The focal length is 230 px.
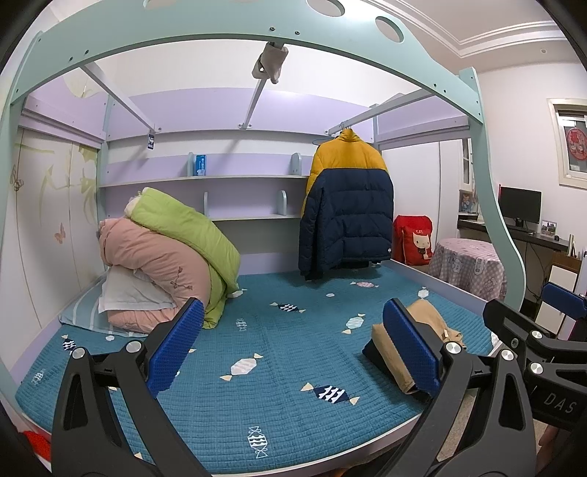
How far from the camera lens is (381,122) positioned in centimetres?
144.0

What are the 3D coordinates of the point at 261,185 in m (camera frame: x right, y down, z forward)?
(-0.201, -0.314, 1.363)

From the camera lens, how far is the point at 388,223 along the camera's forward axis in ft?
4.108

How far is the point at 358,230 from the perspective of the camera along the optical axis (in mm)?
1264

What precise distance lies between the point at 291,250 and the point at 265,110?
0.951 m

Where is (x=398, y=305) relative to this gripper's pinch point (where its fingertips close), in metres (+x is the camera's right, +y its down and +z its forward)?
(0.053, 0.000, -0.028)

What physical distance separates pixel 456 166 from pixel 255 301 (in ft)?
7.072

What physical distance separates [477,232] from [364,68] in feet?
5.799

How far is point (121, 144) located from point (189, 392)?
1450mm

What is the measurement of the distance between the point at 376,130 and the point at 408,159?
498 mm

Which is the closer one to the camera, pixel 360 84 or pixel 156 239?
pixel 156 239

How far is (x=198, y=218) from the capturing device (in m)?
1.038

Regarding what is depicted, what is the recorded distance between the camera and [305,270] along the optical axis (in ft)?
4.080

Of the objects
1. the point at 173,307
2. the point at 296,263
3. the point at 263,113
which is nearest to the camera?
the point at 173,307

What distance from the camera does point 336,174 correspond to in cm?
117.3

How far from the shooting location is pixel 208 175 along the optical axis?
1.169 m

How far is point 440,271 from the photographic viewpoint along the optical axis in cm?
111.1

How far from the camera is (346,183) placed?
1.206m

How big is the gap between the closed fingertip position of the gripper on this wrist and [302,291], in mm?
1142

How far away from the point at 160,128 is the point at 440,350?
1534 mm

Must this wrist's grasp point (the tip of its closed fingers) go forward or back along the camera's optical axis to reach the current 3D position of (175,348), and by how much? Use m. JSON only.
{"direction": "back", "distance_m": 0.047}

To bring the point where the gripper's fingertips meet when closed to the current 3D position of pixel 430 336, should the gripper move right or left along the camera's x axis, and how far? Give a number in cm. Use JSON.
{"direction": "right", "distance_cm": 6.1}

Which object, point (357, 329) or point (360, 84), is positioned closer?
point (357, 329)

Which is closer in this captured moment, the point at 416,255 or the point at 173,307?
the point at 173,307

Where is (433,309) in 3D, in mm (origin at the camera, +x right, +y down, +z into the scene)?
(463, 243, 615)

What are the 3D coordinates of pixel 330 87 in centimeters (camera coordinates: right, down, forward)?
(26.8, -108.7, 137.7)

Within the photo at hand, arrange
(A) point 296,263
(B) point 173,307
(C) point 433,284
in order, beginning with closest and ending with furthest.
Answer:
(B) point 173,307
(C) point 433,284
(A) point 296,263
